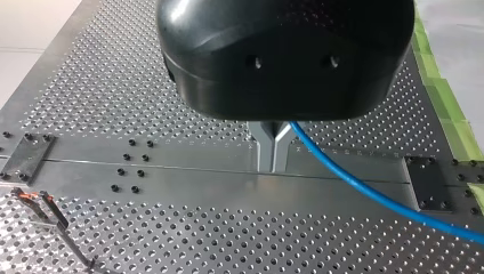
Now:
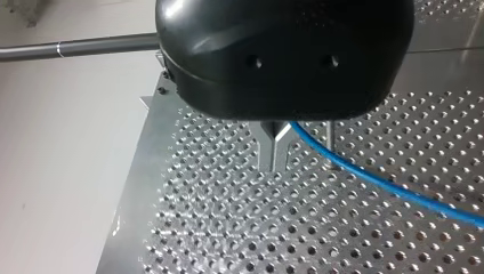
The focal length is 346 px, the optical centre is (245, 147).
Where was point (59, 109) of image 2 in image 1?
out of view
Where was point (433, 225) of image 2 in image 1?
out of view
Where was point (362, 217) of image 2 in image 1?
out of view
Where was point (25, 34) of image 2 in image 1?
out of view
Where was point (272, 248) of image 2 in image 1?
out of view
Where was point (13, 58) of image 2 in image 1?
out of view
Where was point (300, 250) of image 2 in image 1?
out of view
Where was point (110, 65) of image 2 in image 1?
out of view
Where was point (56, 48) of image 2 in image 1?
out of view
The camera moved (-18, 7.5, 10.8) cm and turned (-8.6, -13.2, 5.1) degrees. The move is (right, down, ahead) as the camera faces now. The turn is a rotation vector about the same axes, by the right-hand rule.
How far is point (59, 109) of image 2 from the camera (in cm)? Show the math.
In image 1: out of view, so can't triangulate
Depth by eye ≈ 162.8 cm
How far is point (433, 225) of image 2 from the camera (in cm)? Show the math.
In image 1: out of view, so can't triangulate
Depth by eye ≈ 33.3 cm
